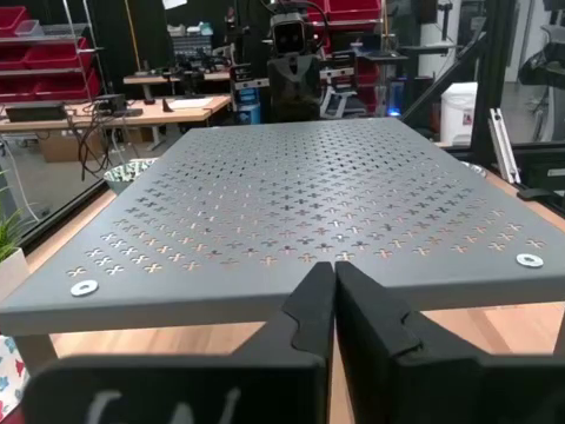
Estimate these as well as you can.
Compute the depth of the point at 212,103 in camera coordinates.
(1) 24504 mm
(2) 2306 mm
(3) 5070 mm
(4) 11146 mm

2

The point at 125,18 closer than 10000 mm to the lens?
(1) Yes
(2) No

1

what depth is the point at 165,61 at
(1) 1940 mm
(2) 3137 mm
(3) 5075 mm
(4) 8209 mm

3

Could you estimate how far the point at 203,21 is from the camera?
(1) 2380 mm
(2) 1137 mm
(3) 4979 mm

3

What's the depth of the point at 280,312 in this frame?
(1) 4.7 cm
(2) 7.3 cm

2

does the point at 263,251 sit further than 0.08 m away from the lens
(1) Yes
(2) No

1

